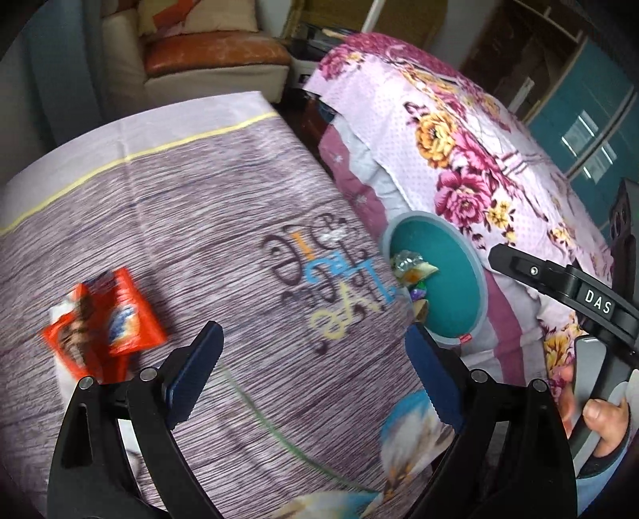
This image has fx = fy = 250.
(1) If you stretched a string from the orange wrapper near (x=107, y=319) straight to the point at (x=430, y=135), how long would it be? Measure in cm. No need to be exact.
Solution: 56 centimeters.
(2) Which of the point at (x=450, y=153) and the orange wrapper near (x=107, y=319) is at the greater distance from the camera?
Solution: The point at (x=450, y=153).
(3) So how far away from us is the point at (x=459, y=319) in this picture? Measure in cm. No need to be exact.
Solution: 39 centimeters.
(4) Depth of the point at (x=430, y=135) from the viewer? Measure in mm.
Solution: 408 millimeters.
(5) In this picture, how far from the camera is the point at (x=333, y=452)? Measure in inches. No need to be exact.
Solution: 6 inches.
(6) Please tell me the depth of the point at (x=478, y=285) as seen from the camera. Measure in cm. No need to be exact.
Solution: 38 centimeters.
